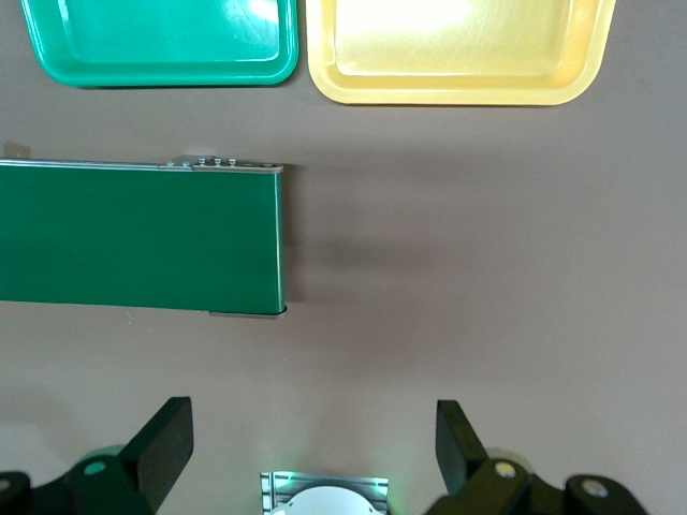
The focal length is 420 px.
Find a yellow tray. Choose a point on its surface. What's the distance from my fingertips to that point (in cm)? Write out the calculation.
Where the fingertips would meet: pixel (318, 410), depth ≈ 16.4 cm
Yellow tray: pixel (526, 53), depth ≈ 39.3 cm
Ahead = object depth − fingertip depth = 39.3 − 16.4 = 22.9 cm
Right of the fingertips ≈ 18.3 cm
Down from the fingertips ≈ -25.7 cm
Total distance = √(ahead² + right² + down²) = √(22.9² + 18.3² + (-25.7)²) = 39.0 cm
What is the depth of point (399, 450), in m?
0.606
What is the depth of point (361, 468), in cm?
62.5
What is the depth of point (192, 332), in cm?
54.0
